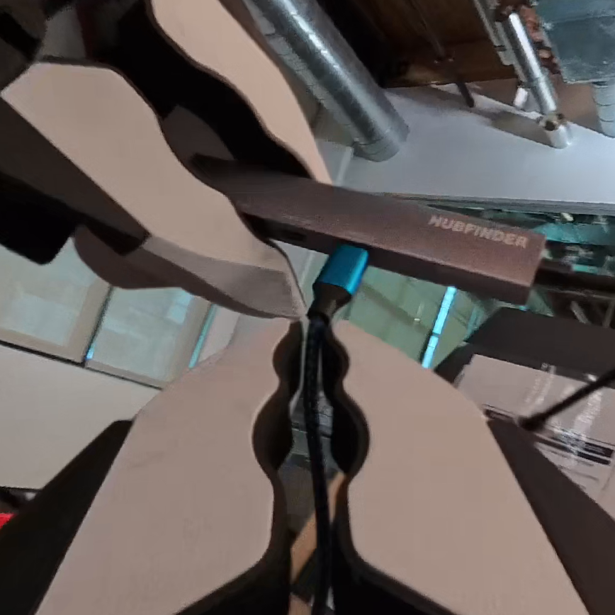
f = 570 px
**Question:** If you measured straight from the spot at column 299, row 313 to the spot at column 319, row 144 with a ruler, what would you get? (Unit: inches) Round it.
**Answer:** 157 inches.

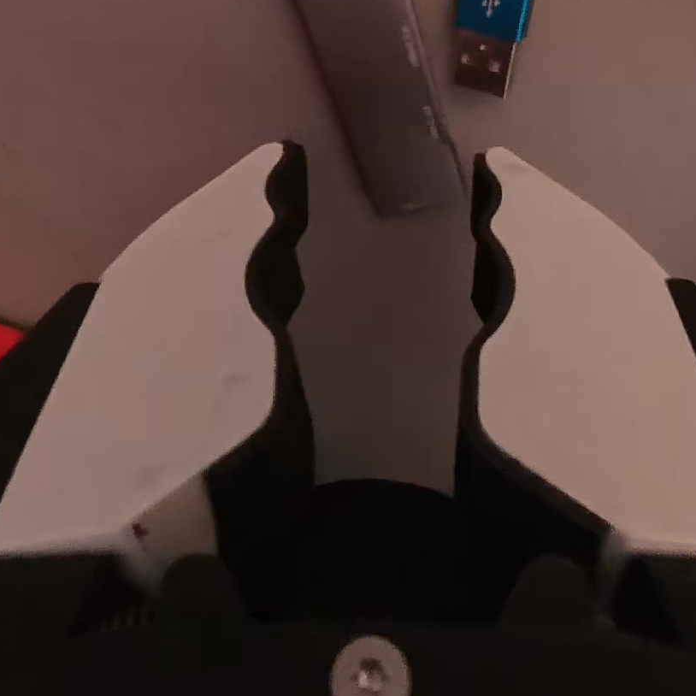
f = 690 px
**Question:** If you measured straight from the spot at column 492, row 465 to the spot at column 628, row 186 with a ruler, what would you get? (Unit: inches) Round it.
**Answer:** 5 inches.

